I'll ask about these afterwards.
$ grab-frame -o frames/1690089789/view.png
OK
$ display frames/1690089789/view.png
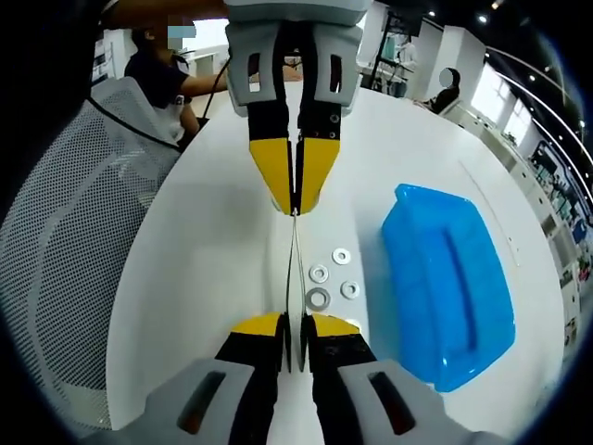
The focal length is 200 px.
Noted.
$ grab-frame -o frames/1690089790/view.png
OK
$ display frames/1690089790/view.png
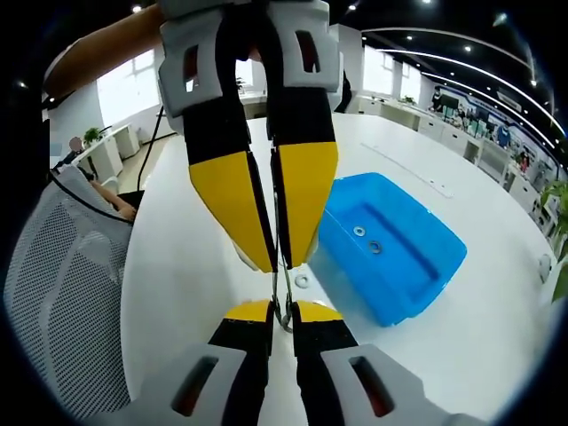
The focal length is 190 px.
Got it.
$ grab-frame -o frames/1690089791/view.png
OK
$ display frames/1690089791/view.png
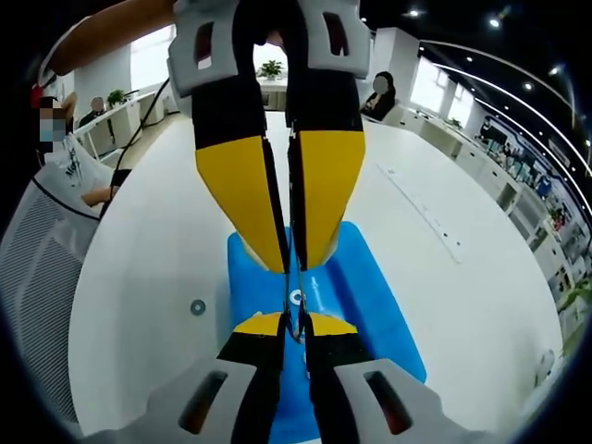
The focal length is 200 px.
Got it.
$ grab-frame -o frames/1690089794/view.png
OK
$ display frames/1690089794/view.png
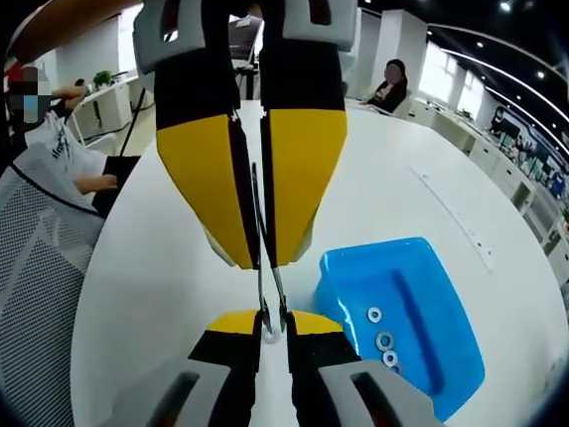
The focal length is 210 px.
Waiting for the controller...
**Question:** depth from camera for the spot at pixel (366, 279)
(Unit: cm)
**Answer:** ~19.4 cm

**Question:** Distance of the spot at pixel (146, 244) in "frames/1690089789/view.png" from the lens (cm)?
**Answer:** ~14.9 cm

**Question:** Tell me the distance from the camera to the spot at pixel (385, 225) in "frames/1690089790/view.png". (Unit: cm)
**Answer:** ~22.9 cm

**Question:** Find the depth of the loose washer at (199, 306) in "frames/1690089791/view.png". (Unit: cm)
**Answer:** ~16.0 cm

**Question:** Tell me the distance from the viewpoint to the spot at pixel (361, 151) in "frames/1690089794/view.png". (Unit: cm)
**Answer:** ~42.9 cm

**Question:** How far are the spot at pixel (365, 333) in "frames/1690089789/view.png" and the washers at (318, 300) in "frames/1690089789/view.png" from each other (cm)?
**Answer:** ~4.6 cm

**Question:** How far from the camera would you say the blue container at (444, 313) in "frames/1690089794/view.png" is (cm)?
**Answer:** ~13.7 cm

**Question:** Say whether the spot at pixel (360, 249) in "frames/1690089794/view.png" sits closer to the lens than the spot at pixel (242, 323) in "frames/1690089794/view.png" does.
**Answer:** No

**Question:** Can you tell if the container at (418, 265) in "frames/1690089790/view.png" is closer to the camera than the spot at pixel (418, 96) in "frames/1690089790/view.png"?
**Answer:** Yes

